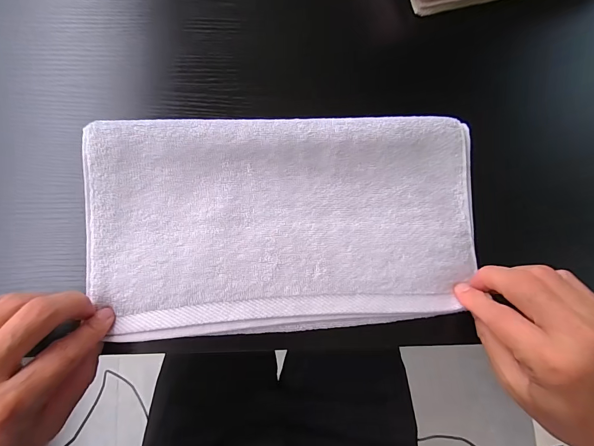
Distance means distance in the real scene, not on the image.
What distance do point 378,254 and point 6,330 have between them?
0.873ft

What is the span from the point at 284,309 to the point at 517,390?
17.9 centimetres

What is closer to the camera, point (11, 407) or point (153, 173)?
point (11, 407)

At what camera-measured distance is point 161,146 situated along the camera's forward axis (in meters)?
0.272

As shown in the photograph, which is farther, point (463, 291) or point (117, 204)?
point (463, 291)

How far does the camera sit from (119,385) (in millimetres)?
902

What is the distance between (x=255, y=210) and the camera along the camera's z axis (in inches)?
11.19

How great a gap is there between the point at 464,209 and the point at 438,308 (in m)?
0.093

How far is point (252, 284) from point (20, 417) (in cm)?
16.3

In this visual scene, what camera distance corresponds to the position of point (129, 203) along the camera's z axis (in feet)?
0.892

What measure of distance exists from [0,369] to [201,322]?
12.3cm

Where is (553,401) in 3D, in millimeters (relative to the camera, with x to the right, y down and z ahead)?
(168, 117, 233)

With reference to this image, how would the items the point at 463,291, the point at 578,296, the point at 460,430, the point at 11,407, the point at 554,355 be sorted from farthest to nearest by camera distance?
1. the point at 460,430
2. the point at 463,291
3. the point at 578,296
4. the point at 554,355
5. the point at 11,407

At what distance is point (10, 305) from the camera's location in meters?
0.207

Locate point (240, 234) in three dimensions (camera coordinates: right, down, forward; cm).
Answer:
(-4.8, 0.9, 27.7)

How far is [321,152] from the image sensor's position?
296mm

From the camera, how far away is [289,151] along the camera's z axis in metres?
0.291

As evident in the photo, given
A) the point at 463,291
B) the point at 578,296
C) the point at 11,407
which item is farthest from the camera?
the point at 463,291

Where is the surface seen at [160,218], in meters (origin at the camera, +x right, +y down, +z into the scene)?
(-0.114, -0.004, 0.273)

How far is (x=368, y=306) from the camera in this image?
285 millimetres

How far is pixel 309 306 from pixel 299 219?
0.074 meters

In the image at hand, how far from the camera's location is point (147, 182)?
0.275 m

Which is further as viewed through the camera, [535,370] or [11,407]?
[535,370]
